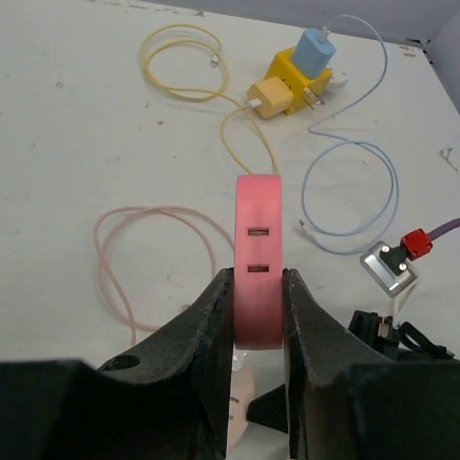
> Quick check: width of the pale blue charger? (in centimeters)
4 centimetres.
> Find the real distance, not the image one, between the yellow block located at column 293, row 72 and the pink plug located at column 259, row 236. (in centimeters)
41 centimetres.
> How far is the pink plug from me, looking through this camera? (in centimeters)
14 centimetres.
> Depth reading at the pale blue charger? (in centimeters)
49 centimetres.
